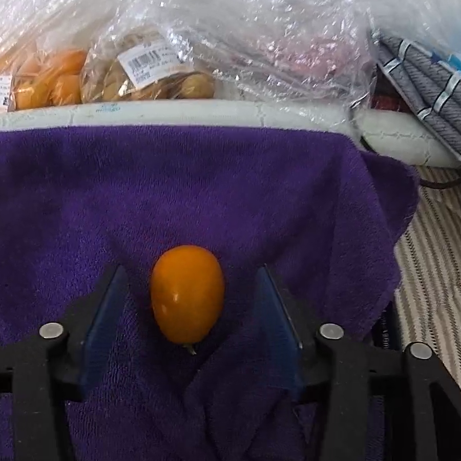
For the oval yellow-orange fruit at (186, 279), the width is 3.0 centimetres.
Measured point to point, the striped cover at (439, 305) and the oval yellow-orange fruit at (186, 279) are 14.4 centimetres apart.
